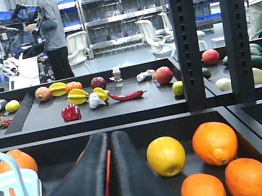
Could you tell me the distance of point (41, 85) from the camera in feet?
6.295

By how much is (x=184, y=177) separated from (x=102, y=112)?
58.6 cm

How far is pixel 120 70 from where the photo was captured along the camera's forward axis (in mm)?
1669

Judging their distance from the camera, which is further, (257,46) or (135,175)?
(257,46)

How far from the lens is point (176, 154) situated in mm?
677

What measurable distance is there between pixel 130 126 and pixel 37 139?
332 millimetres

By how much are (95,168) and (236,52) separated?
761 millimetres

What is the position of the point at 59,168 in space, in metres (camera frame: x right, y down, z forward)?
(-0.201, 0.196, 0.843)

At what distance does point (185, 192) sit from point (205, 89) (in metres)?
0.465

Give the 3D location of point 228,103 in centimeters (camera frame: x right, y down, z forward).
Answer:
(28.0, 1.6, 89.6)

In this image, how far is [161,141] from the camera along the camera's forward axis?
27.87 inches

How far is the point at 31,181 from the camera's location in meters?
0.535

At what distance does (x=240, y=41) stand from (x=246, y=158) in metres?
0.318

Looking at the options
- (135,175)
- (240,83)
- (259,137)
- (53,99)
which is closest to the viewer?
(135,175)

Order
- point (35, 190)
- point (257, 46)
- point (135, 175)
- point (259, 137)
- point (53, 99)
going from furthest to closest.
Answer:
1. point (53, 99)
2. point (257, 46)
3. point (259, 137)
4. point (35, 190)
5. point (135, 175)

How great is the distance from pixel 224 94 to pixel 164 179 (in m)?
0.357

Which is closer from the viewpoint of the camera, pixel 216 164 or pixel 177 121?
pixel 216 164

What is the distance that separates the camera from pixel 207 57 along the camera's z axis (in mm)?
1479

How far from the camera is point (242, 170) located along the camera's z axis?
1.853 feet

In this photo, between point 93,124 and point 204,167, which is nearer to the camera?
point 204,167

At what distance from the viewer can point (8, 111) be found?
4.968ft

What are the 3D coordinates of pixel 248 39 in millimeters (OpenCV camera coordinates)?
(289, -146, 766)

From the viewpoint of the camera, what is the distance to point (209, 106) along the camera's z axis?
2.909 ft
